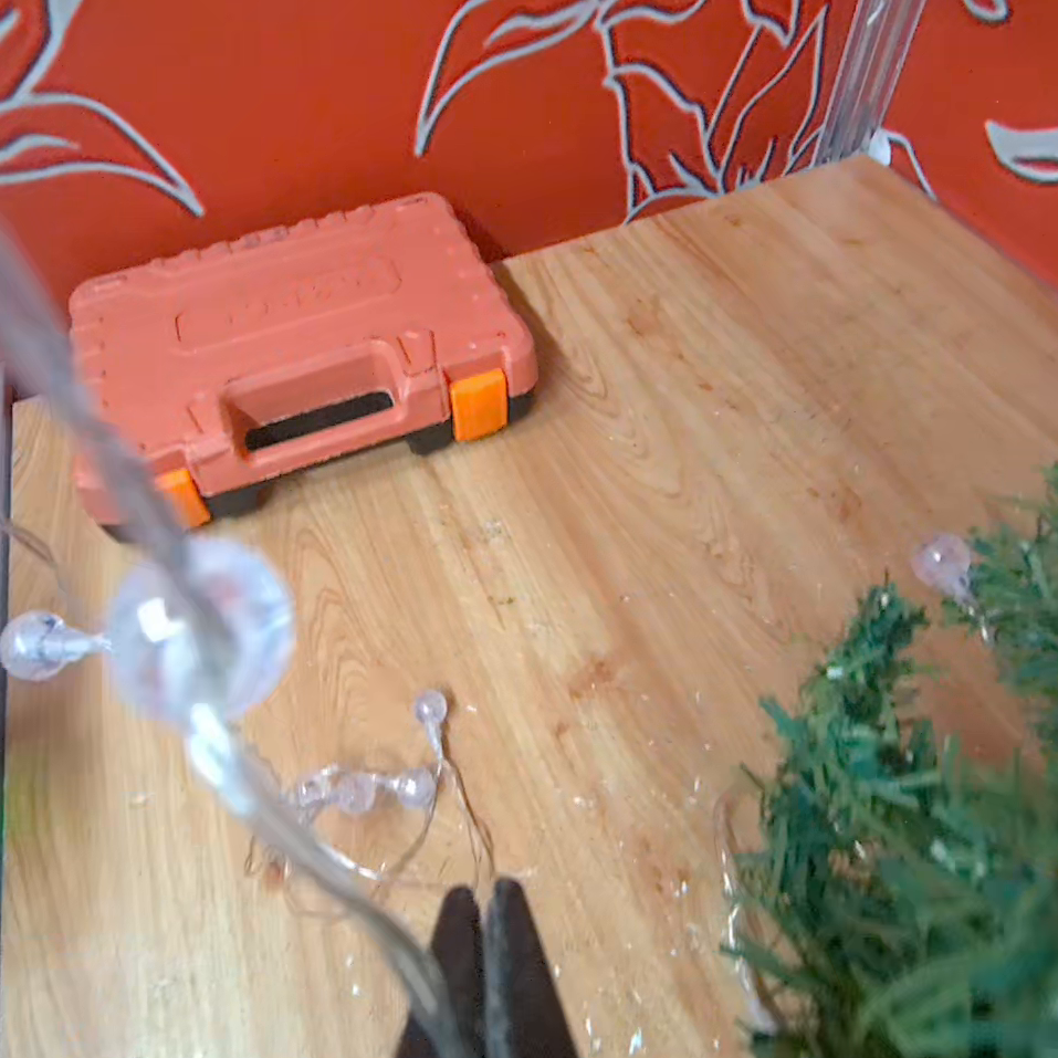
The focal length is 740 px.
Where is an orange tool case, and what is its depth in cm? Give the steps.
Location: (283, 348)
Edge pixels: (104, 413), (506, 297)
Size in the image = √((506 - 104)² + (413 - 297)²) = 418 px
True size ≈ 24.7 cm
Distance = focal length · true size / size in the image = 740 · 24.7 / 418 = 43.7 cm
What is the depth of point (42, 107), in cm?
45.0
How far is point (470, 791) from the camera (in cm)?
34.8
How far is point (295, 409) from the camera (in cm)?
45.4
